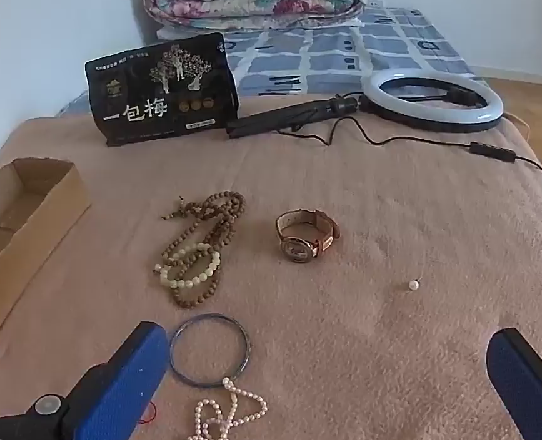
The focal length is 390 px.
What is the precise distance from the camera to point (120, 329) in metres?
0.326

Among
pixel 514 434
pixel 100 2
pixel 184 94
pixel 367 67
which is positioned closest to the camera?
pixel 514 434

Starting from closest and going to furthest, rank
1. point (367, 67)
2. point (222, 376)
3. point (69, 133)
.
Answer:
point (222, 376), point (69, 133), point (367, 67)

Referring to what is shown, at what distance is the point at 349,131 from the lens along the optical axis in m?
0.550

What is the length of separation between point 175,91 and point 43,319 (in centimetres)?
38.1

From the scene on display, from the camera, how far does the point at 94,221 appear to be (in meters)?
0.453

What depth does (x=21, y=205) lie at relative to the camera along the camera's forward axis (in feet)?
1.613

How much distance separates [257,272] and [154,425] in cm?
17.1

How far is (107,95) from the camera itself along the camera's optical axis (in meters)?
0.556

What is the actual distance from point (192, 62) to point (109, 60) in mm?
138

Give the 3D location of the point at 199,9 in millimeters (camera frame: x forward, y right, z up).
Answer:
(1096, -252, 672)

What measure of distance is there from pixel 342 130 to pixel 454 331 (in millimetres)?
356

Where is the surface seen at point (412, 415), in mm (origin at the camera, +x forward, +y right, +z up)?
(237, 98, -142)

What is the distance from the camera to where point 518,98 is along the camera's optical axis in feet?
4.425

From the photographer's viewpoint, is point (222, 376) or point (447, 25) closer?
point (222, 376)

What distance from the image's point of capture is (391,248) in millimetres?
364

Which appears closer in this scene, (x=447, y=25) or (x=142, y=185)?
(x=142, y=185)

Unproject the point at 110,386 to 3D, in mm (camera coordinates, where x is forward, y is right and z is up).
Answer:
(79, -39, -39)

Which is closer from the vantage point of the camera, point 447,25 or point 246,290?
point 246,290

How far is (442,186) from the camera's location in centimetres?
42.9

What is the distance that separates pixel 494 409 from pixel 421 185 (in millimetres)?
282

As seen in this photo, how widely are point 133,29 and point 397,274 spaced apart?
1209 mm

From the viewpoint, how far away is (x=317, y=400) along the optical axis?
260 mm
